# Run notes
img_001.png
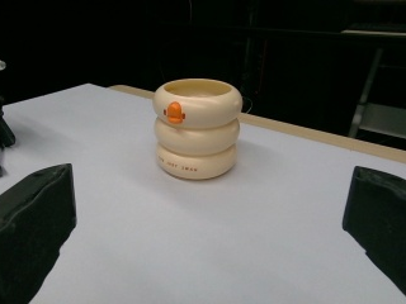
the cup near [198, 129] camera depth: 29.1 cm.
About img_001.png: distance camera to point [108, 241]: 23.6 cm.
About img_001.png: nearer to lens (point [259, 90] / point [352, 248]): Point [352, 248].
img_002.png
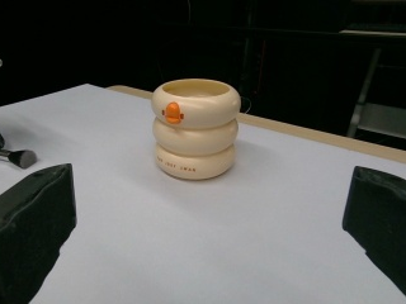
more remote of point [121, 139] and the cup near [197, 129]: Point [121, 139].
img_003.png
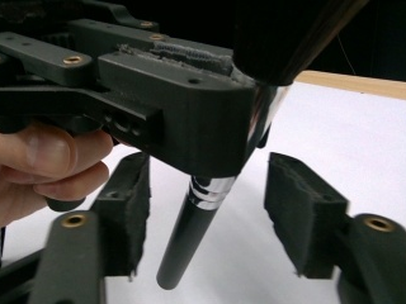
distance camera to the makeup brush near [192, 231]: 8.1 cm.
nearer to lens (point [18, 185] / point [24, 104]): Point [24, 104].
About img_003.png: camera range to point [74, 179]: 13.0 cm.
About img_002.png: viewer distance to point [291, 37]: 108.7 cm.
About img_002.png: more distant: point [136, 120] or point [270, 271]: Point [136, 120].
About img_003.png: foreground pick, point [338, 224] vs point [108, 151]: Point [338, 224].
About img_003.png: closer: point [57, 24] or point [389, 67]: Point [57, 24].
